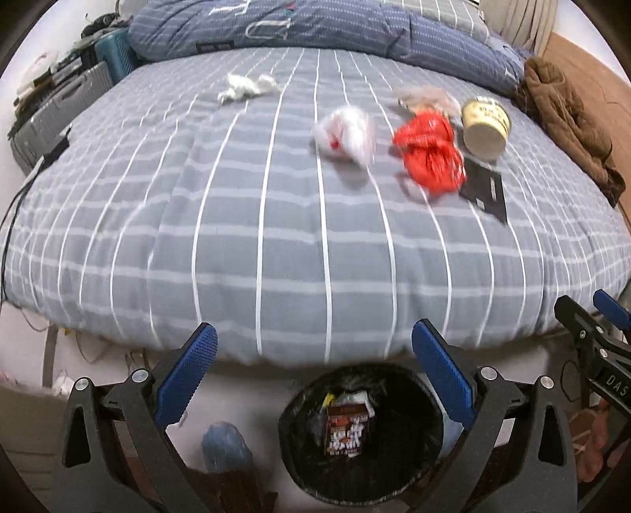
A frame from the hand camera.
Question: I'm wondering how far pixel (484, 113) is from pixel (401, 355). In cm, please.
Answer: 32.4

Question: Could you estimate how far pixel (401, 355) is from the camera (cm)?
Answer: 18.5

Question: Camera distance of pixel (346, 189) (cm)?
Answer: 20.0

Question: Distance from pixel (346, 189) to pixel (251, 179) (cm)?
Answer: 8.2

Question: What's the z-distance of pixel (484, 113) from the camera (cm)?
Answer: 22.3

Question: please estimate depth for pixel (222, 343)
In cm, please.
Answer: 17.0

